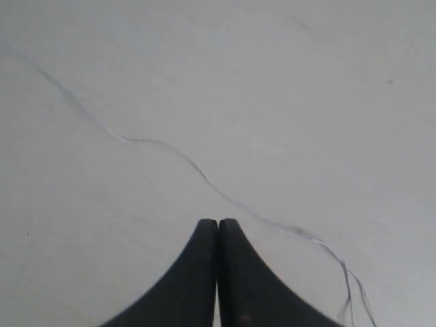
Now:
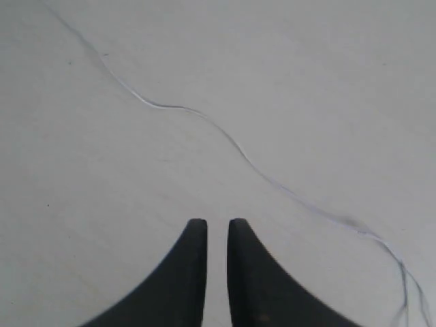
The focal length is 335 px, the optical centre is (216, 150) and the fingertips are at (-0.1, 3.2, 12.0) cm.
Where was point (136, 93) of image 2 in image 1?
[109, 129]
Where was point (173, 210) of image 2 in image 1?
[145, 232]
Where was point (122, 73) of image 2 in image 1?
[96, 112]
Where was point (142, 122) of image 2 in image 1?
[115, 154]
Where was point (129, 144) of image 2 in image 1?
[104, 174]
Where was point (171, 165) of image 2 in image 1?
[142, 191]
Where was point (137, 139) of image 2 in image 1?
[111, 170]
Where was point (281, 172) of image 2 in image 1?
[238, 190]
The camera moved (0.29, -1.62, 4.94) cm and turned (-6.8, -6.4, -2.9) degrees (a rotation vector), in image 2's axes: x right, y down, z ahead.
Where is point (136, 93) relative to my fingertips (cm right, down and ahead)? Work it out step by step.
In image 1: (109, 129)
Lens distortion: small
Corrected for the turn = (109, 129) rotated by (6.8, 6.4, 2.9) degrees = (150, 85)
Disparity in x = 150 - 136 = 14 px
Pixels from centre = 150 - 216 = -66 px
Depth = (focal length × move right - pixels from centre × move ahead) / disparity = (335 × 0.29 - (-66) × 4.94) / 14 = (97.15 - (-326.04)) / 14 = 423.19 / 14 = 30.2 cm
Right of the camera = (x - centre x) × depth / focal length = (136 - 216) × 30.2 / 335 = -7.2 cm
Down from the camera = (y - centre y) × depth / focal length = (93 - 150) × 30.2 / 335 = -5.1 cm
Offset = (right, down, depth) - fingertips = (-7.2, -5.1, 30.2) - (-0.1, 3.2, 12.0) = (-7.1, -8.3, 18.2) cm
If I closed now, would that point be between the fingertips? no
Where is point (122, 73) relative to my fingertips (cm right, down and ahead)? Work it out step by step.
In image 1: (96, 112)
Lens distortion: small
Corrected for the turn = (96, 112) rotated by (6.8, 6.4, 2.9) degrees = (138, 68)
Disparity in x = 138 - 122 = 16 px
Pixels from centre = 138 - 216 = -78 px
Depth = (focal length × move right - pixels from centre × move ahead) / disparity = (335 × 0.29 - (-78) × 4.94) / 16 = (97.15 - (-385.32)) / 16 = 482.47 / 16 = 30.2 cm
Right of the camera = (x - centre x) × depth / focal length = (122 - 216) × 30.2 / 335 = -8.5 cm
Down from the camera = (y - centre y) × depth / focal length = (73 - 150) × 30.2 / 335 = -6.9 cm
Offset = (right, down, depth) - fingertips = (-8.5, -6.9, 30.2) - (-0.1, 3.2, 12.0) = (-8.4, -10.1, 18.2) cm
If I closed now, would that point be between the fingertips? no
